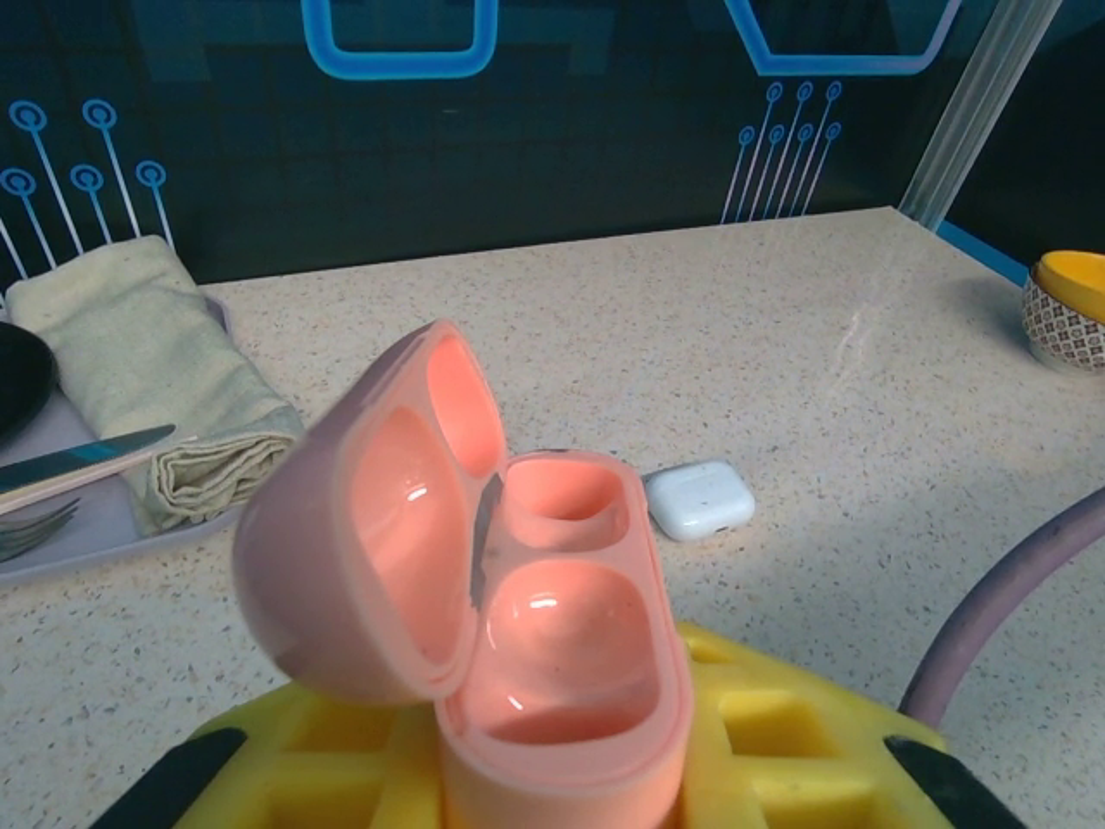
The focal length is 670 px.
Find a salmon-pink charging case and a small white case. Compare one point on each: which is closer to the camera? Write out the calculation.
Salmon-pink charging case: pixel (416, 562), depth ≈ 6.1 cm
Small white case: pixel (696, 499), depth ≈ 37.2 cm
Compare the depths: 6.1 < 37.2
Closer: salmon-pink charging case
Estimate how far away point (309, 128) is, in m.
0.471
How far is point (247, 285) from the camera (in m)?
0.511
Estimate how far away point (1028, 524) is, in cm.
41.4
